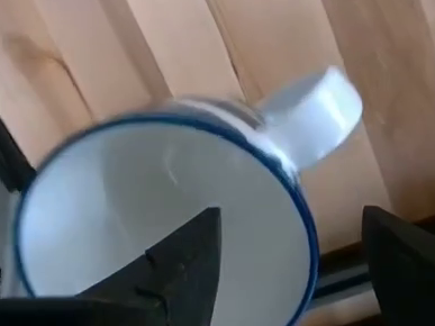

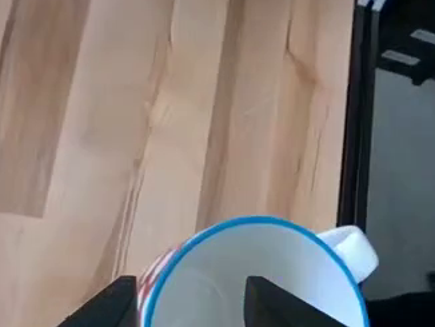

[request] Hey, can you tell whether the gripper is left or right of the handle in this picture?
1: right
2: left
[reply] 2
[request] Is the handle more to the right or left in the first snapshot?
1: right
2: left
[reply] 1
